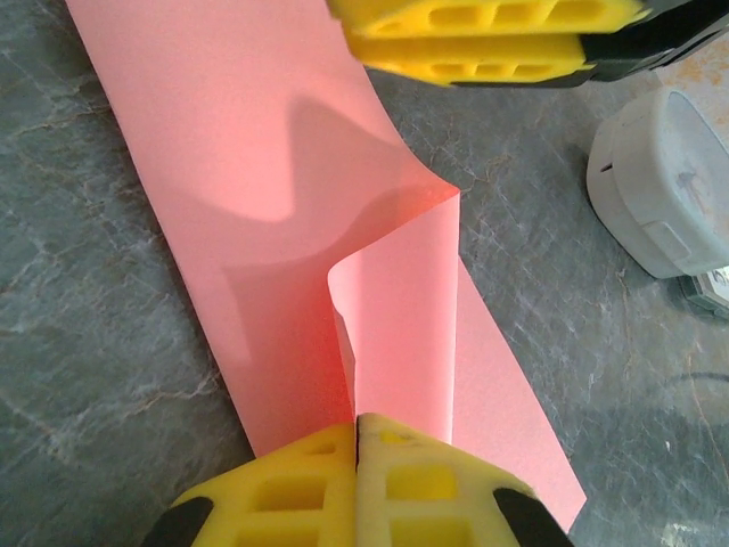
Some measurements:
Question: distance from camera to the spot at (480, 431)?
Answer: roughly 130mm

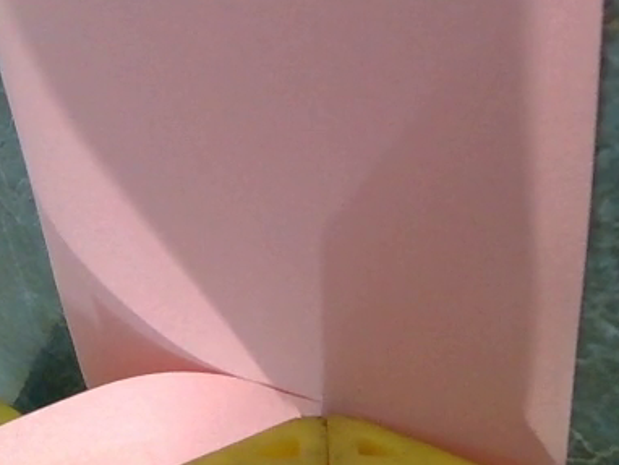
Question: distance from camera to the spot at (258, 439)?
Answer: roughly 82mm

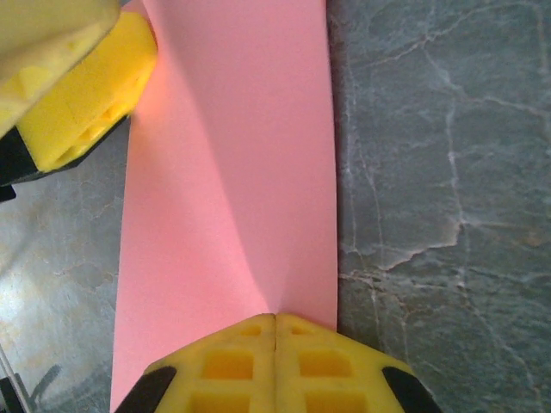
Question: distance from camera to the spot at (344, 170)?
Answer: roughly 78mm

